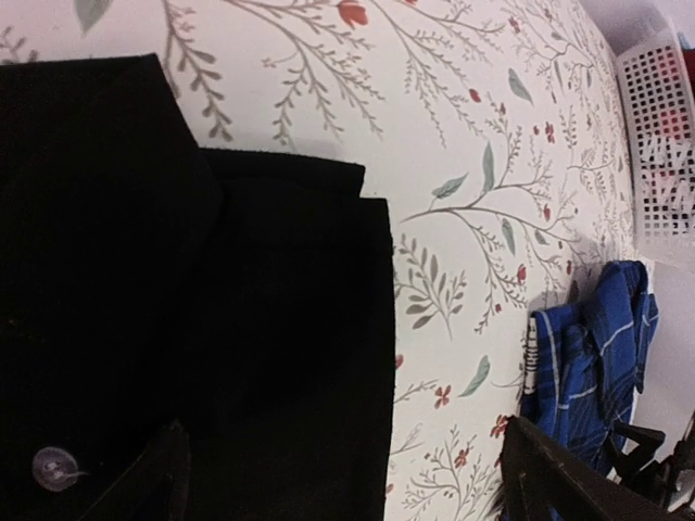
Q: Would someone who claims the plaid at (594, 341) lies left of the image centre be mistaken?
A: yes
Q: If I put my fingers on the left side of the white button at (57, 472), from the camera's view, are they between the white button at (57, 472) and the plaid at (594, 341)?
A: no
